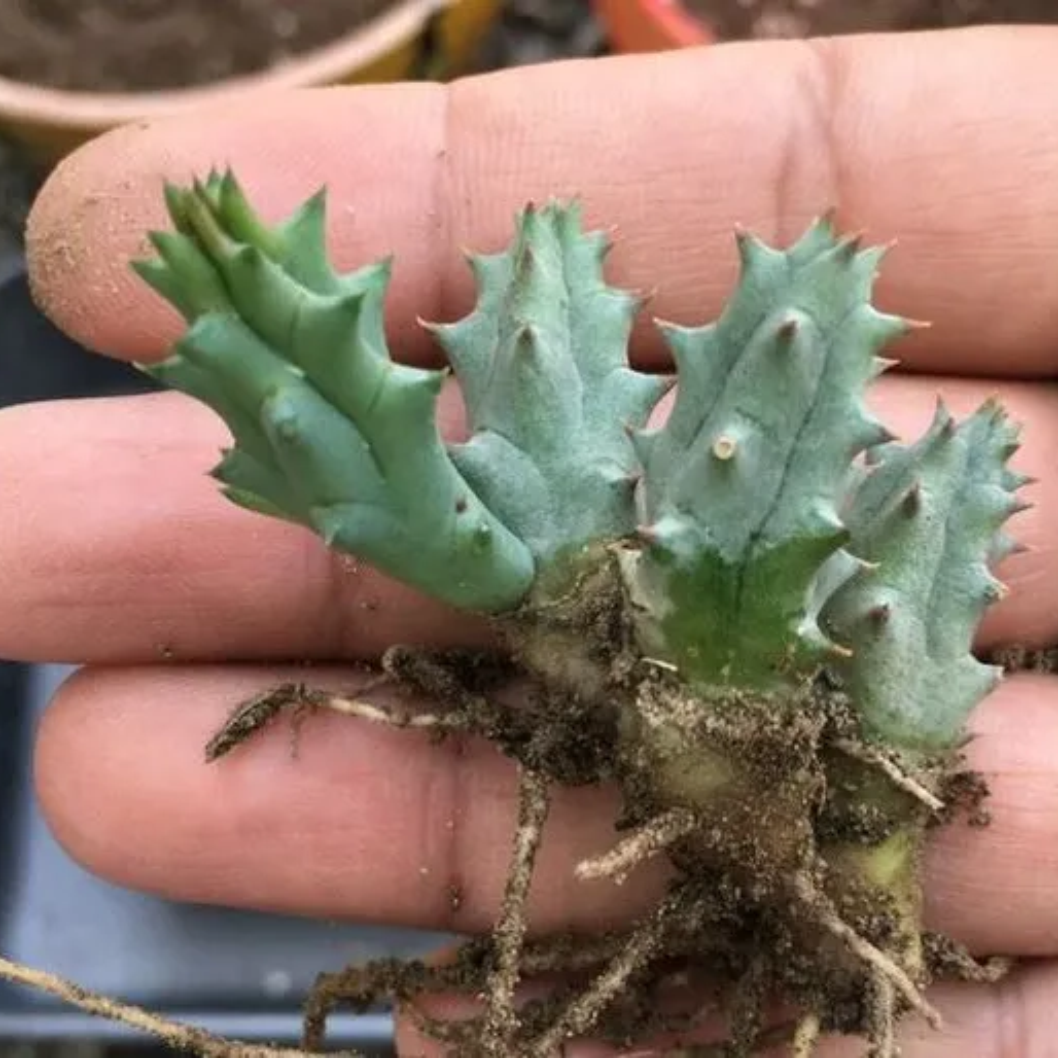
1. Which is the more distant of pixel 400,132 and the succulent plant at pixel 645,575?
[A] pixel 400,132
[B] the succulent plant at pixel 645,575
A
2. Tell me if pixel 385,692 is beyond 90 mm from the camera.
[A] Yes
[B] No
A
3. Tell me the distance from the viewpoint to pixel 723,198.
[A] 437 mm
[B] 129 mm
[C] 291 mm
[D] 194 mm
D
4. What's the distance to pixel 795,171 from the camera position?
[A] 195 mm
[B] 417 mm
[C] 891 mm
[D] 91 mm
A
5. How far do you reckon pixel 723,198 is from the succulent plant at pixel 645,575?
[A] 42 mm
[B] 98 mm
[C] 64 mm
A
